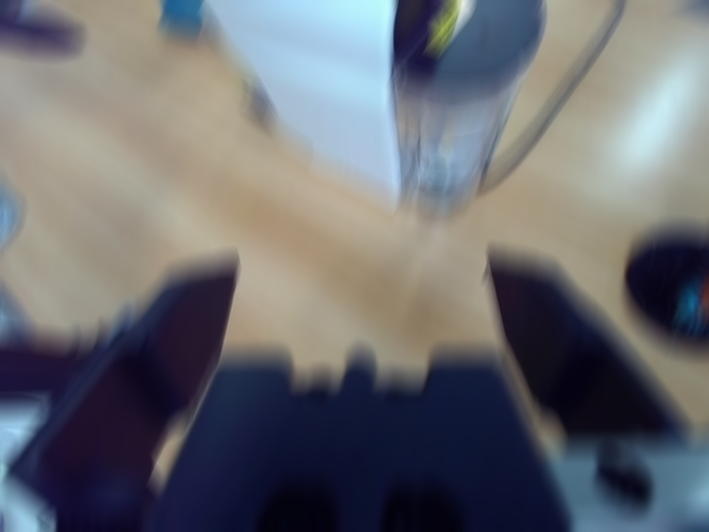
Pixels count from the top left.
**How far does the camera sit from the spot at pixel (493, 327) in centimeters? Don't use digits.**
thirty-two centimetres

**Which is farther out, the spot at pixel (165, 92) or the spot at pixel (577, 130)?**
the spot at pixel (165, 92)

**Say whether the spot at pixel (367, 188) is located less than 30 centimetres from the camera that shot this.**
nope

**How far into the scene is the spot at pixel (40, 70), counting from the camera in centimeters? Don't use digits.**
fifty-five centimetres

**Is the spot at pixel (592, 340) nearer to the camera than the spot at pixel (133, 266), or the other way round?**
the spot at pixel (592, 340)

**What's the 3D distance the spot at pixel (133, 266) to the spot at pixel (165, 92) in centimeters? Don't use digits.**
twenty-seven centimetres

